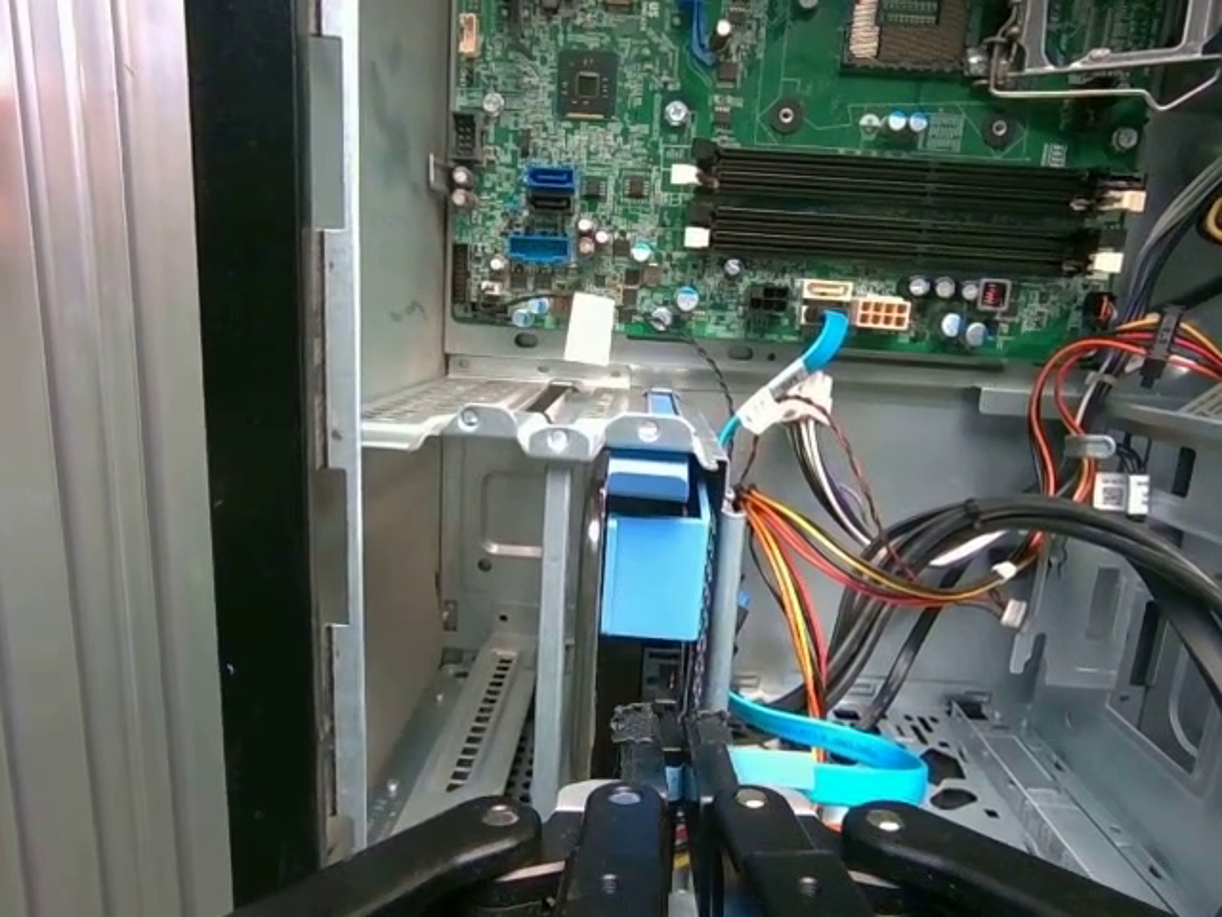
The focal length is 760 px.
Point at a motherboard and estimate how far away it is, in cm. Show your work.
Pixel: (739, 170)
Opposite edges: (449, 167), (1138, 183)
Size in the image = √((1138 - 449)² + (183 - 167)²) = 689 px
Real size ≈ 23.9 cm
Depth = focal length × real size / size in the image = 760 × 23.9 / 689 = 26.4 cm
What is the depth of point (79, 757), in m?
0.357
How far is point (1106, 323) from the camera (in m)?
0.271
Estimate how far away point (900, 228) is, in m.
0.272
